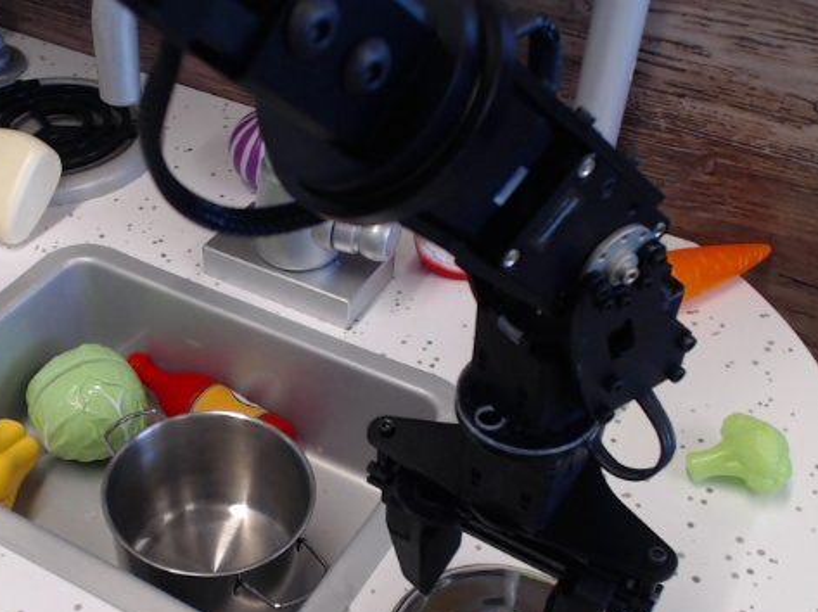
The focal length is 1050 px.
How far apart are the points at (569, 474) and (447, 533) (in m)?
0.08
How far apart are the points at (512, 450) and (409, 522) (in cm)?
7.5
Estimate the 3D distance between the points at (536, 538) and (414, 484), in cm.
4.7
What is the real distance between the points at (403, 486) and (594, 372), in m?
0.10
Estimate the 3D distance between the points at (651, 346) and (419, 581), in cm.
14.4
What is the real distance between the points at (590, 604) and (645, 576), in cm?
2.0
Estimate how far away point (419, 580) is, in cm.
37.0
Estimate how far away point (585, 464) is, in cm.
32.6
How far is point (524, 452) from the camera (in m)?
0.28
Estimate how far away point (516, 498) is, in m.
0.30
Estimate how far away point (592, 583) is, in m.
0.32
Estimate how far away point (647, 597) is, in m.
0.32
